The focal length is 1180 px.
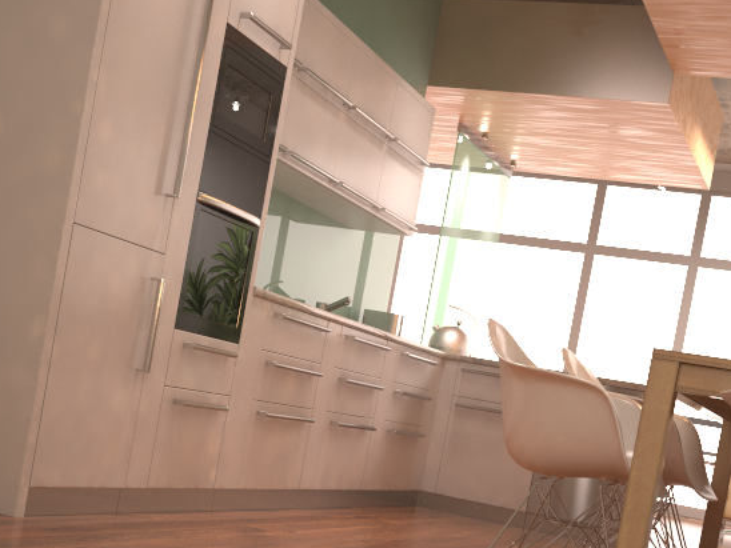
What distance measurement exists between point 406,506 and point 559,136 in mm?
3191

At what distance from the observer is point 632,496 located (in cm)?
313

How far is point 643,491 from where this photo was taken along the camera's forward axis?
312cm

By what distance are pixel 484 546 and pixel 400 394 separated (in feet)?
4.00

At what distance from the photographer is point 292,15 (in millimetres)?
4713

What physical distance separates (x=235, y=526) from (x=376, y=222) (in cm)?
276

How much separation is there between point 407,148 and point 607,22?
175 cm

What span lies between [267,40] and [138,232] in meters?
1.03

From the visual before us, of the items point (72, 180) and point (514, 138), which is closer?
point (72, 180)

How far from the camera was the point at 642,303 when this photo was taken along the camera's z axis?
11.5 meters

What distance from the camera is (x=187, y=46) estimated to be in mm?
4083

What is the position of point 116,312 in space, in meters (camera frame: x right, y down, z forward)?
(-0.80, 0.13, 3.86)

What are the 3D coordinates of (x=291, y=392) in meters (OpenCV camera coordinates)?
(-0.32, 0.51, 5.05)

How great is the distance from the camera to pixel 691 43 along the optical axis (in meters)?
6.70

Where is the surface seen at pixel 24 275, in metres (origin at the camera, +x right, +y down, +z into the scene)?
(-1.02, 0.01, 3.61)

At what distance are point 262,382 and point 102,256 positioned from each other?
3.99 feet

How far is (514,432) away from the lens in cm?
346

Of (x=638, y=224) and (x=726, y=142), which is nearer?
(x=726, y=142)

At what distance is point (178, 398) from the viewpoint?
4240 millimetres

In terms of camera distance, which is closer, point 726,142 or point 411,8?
point 411,8

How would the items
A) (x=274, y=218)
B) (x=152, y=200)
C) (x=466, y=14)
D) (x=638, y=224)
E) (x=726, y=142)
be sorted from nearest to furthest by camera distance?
1. (x=152, y=200)
2. (x=274, y=218)
3. (x=466, y=14)
4. (x=726, y=142)
5. (x=638, y=224)

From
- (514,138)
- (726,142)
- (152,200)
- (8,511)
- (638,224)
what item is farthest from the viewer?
(638,224)

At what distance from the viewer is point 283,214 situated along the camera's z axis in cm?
630
